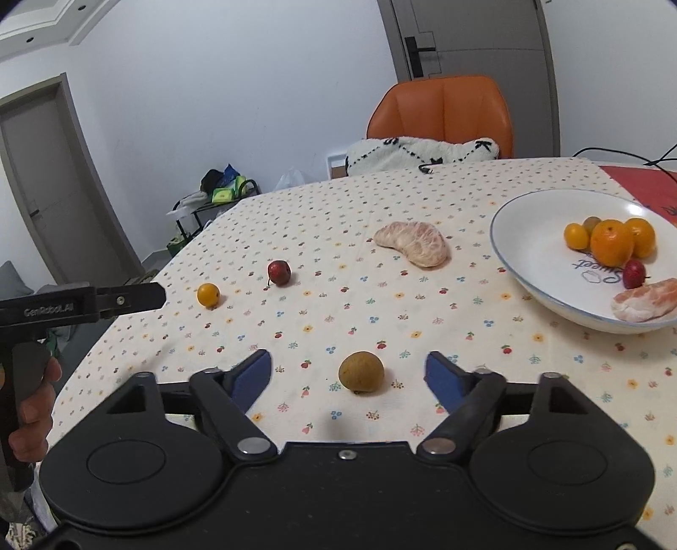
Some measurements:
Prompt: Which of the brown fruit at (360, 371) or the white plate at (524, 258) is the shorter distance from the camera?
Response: the brown fruit

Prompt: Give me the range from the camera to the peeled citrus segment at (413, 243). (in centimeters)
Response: 30.3 centimeters

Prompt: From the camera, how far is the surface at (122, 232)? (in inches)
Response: 88.7 inches

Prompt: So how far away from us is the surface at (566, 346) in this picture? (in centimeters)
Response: 17.5 centimeters

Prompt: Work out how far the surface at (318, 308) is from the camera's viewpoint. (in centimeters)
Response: 27.9 centimeters

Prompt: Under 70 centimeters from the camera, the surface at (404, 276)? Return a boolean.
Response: true

